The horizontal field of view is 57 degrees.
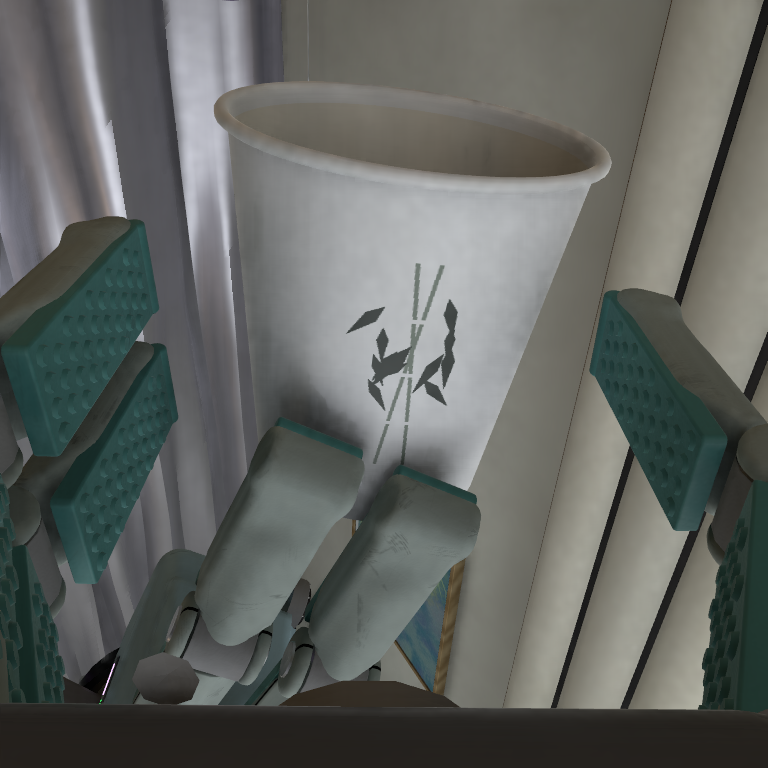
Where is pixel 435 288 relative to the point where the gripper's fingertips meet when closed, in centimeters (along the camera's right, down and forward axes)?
(0.9, -1.1, -1.4)

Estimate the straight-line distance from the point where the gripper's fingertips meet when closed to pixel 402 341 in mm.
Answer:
9

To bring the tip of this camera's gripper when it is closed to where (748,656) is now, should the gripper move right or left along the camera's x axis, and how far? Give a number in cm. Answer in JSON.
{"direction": "right", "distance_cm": 3.6}

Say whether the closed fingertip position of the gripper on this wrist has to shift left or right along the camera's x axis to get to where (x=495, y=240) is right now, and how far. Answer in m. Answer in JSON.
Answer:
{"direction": "right", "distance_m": 0.019}

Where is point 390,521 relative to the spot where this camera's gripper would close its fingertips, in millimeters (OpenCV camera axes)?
(2, 31, 3)

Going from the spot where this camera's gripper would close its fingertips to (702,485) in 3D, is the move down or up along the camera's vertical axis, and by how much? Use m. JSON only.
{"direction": "down", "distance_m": 0.019}

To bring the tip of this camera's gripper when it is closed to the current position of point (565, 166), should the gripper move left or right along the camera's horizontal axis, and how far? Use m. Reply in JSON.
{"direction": "right", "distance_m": 0.037}

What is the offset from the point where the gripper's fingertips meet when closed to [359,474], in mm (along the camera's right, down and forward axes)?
(-4, 22, 1)

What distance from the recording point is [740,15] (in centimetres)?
47.0

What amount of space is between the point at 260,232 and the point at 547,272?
52mm

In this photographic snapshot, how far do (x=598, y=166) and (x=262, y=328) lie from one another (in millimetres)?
67

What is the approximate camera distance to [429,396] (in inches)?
5.28

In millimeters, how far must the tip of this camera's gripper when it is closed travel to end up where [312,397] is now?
16

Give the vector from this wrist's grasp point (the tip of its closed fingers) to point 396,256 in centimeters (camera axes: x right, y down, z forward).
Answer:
(0.3, -1.6, -1.8)

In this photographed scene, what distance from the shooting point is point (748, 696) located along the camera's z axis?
6.5cm

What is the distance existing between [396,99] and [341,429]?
0.074m

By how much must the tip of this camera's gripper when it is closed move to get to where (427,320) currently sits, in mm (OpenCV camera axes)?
(8, -6, -10)

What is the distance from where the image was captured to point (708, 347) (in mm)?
545

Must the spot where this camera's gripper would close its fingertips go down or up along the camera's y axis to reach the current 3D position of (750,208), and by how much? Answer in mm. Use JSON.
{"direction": "up", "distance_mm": 115}

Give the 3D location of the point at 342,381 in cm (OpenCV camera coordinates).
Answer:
(-0.8, 0.0, 13.2)
